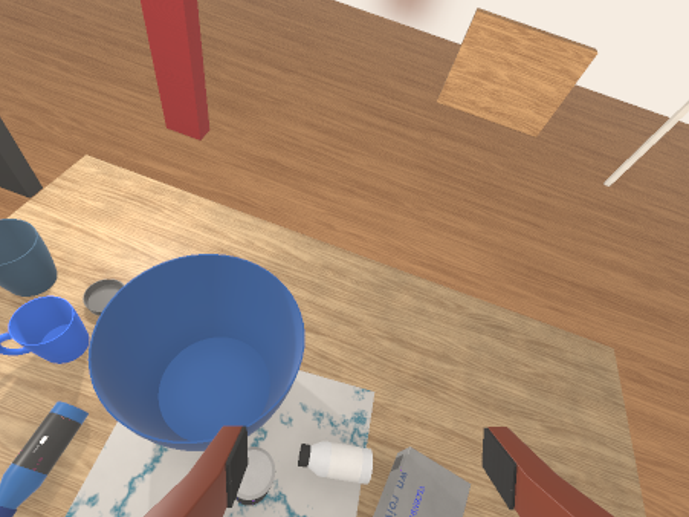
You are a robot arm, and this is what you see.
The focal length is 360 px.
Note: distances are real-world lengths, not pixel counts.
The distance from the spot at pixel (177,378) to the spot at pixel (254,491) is 25 cm.
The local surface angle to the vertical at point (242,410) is 90°.
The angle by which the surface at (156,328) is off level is 79°.
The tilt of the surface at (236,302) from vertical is 10°.
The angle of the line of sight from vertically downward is 40°.
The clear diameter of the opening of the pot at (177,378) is 23 cm.
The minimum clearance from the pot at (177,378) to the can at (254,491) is 1 cm.
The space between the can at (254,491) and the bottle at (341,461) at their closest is 4 cm.
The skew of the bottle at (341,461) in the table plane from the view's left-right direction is 6°.
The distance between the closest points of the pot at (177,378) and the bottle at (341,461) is 7 cm.
